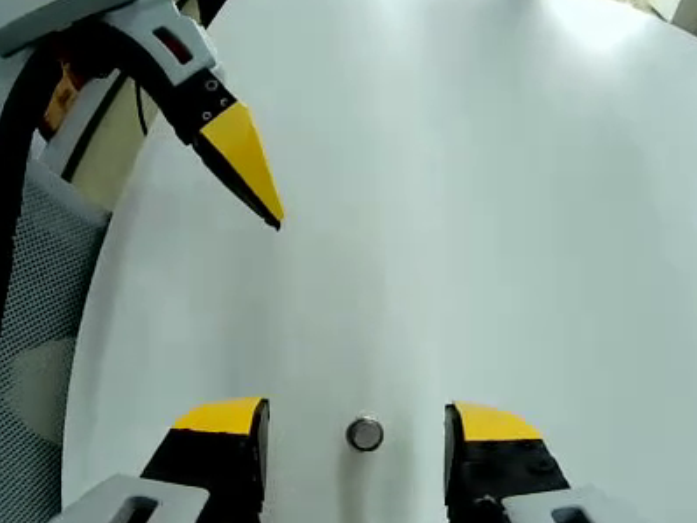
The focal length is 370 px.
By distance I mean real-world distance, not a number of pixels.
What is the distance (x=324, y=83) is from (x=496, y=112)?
0.158m

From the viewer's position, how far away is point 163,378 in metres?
0.206

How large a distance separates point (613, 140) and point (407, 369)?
290 mm

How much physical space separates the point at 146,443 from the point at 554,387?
254 millimetres

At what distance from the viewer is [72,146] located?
1170mm

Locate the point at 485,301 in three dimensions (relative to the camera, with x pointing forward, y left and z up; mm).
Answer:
(222, -86, -26)

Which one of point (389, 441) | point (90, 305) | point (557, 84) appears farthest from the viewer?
point (557, 84)

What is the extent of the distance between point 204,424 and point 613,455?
24.1 centimetres

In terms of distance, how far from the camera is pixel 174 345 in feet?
0.707

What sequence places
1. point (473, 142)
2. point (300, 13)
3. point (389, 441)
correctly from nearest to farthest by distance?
point (389, 441) → point (473, 142) → point (300, 13)

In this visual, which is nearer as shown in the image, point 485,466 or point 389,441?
point 485,466

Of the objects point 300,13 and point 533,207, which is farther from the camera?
point 300,13

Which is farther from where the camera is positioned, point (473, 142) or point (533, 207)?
point (473, 142)

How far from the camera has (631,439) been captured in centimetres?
17.4

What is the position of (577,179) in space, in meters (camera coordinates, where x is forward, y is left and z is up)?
(0.259, -0.188, 0.064)

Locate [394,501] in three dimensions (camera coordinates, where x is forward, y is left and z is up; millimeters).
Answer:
(175, -26, -134)

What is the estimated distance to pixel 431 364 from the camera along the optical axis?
0.682 ft

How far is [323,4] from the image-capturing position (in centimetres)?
38.2

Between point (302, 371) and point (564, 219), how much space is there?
0.213 metres

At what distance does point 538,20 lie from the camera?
1.205 ft

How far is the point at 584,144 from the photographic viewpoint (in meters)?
0.275

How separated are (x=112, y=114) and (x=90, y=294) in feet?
5.231

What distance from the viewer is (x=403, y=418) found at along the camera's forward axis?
0.195 metres
